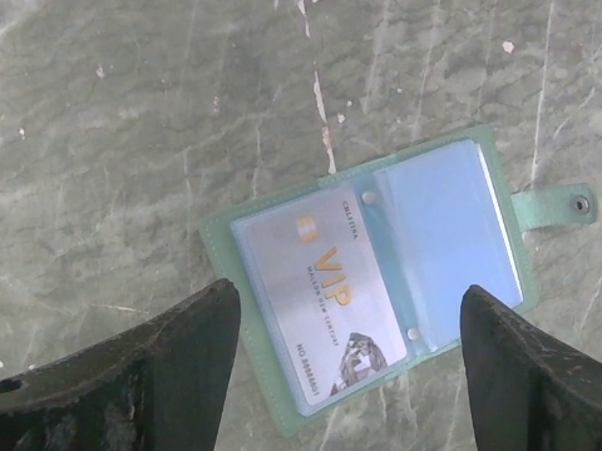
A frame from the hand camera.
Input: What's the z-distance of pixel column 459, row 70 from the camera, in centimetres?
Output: Somewhere near 28.3 centimeters.
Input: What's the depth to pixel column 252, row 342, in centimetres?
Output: I'd say 24.0 centimeters.
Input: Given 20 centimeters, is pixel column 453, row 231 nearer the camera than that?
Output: no
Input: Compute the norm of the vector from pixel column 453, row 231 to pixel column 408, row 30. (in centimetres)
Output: ~10.6 centimeters
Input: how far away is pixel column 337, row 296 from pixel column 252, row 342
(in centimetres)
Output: About 4.3 centimeters.
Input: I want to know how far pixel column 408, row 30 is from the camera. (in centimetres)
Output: Around 27.5 centimeters.
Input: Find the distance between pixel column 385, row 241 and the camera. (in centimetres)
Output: About 25.6 centimeters.
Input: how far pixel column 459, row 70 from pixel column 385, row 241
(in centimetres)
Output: 10.5 centimeters
